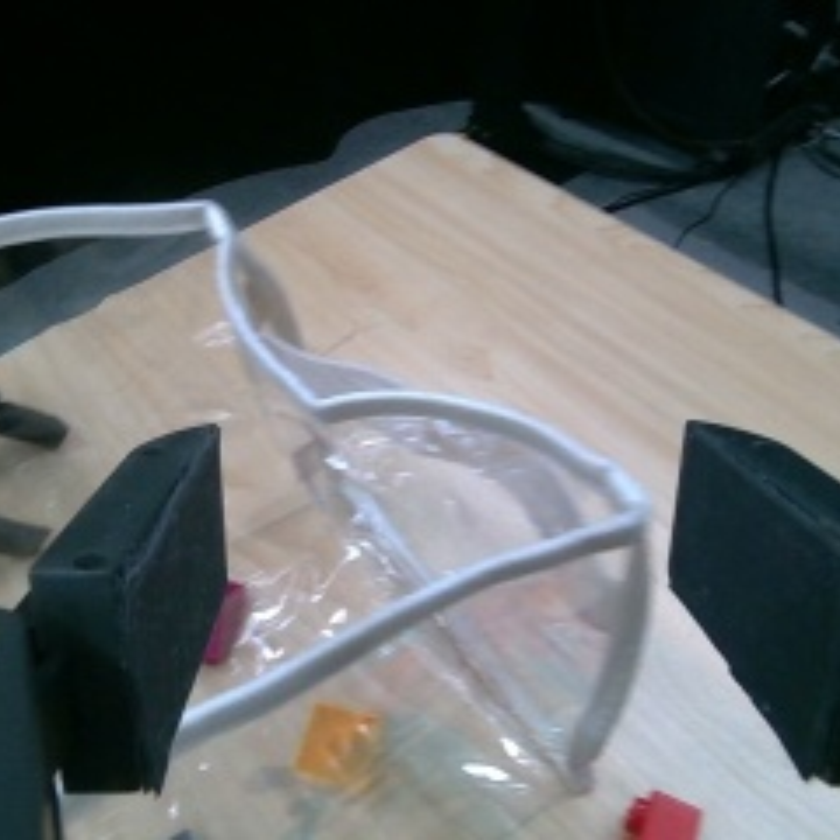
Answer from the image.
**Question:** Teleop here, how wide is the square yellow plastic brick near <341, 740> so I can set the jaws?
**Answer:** It's about 3.1 centimetres across.

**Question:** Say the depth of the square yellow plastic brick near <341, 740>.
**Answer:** I'd say 32.2 centimetres.

